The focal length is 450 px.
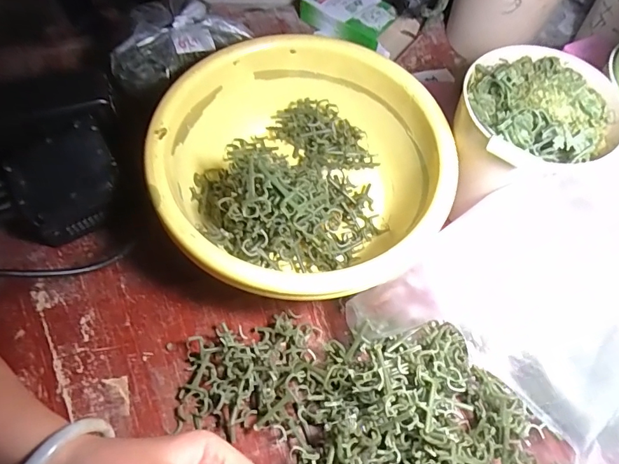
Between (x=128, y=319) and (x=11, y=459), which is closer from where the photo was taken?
(x=11, y=459)

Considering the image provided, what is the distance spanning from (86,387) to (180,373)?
0.225ft

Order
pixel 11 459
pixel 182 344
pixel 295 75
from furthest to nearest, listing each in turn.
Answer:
pixel 295 75 → pixel 182 344 → pixel 11 459

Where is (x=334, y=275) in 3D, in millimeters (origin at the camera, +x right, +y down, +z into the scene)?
(17, 29, 297)

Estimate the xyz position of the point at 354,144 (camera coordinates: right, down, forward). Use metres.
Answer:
(0.042, -0.082, 0.423)

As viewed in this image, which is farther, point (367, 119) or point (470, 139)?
point (367, 119)

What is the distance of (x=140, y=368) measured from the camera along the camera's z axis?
0.341 metres

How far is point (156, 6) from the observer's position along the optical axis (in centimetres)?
44.3

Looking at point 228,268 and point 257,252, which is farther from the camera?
point 257,252

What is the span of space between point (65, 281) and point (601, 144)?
429 millimetres

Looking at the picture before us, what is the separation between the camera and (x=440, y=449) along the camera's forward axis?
282 mm

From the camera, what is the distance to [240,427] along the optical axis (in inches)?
12.71

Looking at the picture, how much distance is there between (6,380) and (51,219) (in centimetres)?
12.3

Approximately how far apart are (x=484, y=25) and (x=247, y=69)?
26.0 centimetres

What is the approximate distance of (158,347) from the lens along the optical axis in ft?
1.148

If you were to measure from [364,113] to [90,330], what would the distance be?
298 millimetres

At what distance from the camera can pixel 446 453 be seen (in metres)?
0.281

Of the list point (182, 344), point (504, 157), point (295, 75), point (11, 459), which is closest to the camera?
point (11, 459)

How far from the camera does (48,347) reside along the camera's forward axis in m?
0.346

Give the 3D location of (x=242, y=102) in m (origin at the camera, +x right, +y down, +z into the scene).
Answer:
(-0.062, -0.118, 0.410)

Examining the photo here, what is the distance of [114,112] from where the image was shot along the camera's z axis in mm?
402

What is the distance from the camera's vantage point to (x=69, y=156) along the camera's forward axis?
0.369 metres
